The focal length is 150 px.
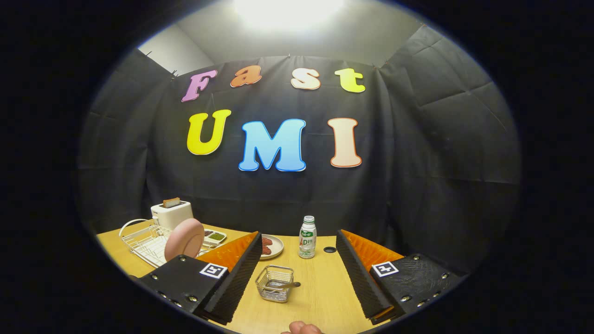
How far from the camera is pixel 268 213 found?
72.2 cm

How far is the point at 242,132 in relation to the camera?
0.739 meters

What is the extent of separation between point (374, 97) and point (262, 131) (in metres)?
0.718

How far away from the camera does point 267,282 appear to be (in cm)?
31.2

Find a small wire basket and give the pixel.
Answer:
(274, 283)

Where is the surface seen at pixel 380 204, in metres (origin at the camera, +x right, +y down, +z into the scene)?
(0.430, 0.195, 0.732)

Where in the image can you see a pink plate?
(184, 239)

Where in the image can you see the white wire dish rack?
(144,242)

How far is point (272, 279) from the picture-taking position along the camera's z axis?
0.335 metres

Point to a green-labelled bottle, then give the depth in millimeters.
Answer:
(307,237), 462 millimeters

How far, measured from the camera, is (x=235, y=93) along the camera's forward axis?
74.9 centimetres

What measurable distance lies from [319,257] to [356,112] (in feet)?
2.745

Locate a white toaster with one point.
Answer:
[172, 213]

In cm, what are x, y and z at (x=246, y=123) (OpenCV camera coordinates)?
(-29.6, -30.5, 74.1)

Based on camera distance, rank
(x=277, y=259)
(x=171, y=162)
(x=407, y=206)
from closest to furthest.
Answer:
(x=277, y=259) → (x=407, y=206) → (x=171, y=162)

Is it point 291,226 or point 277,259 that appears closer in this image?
point 277,259

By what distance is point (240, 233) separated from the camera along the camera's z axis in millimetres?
658

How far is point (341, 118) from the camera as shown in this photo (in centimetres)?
74.6

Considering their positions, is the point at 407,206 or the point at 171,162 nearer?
the point at 407,206

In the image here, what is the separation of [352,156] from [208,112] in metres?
0.900

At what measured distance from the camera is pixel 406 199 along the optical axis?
0.618m

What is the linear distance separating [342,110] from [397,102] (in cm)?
36.0
